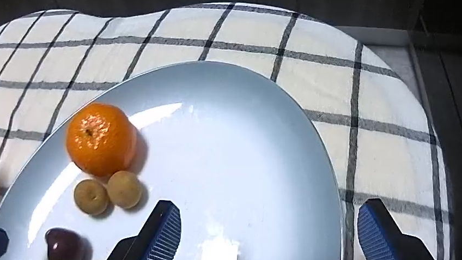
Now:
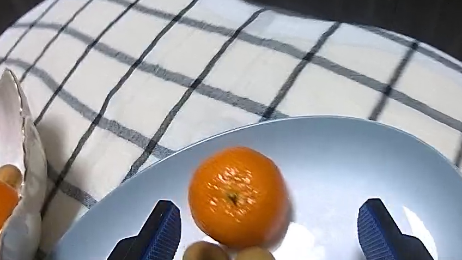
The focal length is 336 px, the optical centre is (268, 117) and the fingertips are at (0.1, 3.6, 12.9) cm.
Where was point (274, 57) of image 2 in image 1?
[122, 48]
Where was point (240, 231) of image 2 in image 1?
[101, 156]
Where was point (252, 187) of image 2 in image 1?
[101, 122]
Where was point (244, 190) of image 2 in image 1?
[97, 125]
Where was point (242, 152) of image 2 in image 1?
[93, 104]
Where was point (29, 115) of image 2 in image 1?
out of view
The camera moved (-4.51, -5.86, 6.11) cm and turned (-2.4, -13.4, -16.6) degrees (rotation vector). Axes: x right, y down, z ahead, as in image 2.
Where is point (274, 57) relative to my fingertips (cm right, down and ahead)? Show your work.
Same point in image 1: (122, 48)
Lens distortion: too large to triangulate
Depth ≈ 24.1 cm
Right of the camera = (x − centre x) × depth ÷ focal length = (274 − 268) × 24.1 ÷ 336 = 0.4 cm
Down from the camera = (y − centre y) × depth ÷ focal length = (57 − 117) × 24.1 ÷ 336 = -4.3 cm
From the fingertips = (right, down, depth) − fingertips = (0.4, -4.3, 24.1) − (0.1, 3.6, 12.9) = (0.3, -7.9, 11.2) cm
Between the fingers? no
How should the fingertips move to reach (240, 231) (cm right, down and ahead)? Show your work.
Same point in image 1: (101, 156)
Lens distortion: large, but it has little effect on this depth
With the camera's turn undone = (101, 156) rotated by (2.4, 13.4, 16.6) degrees = (188, 105)
Parallax in y = 105 − 231 = -126 px
Pixels from centre = 105 − 117 = -12 px
Depth = (focal length × move down − pixels from centre × move ahead) ÷ parallax = (336 × (-5.86) − (-12) × 6.11) ÷ (-126) = (-1968.96 − (-73.32)) ÷ (-126) = -1895.64 ÷ (-126) = 15.0 cm
Right of the camera ≈ -1.3 cm
Down from the camera ≈ 5.4 cm
From the fingertips = (right, down, depth) − fingertips = (-1.3, 5.4, 15.0) − (0.1, 3.6, 12.9) = (-1.4, 1.8, 2.1) cm
Between the fingers? no
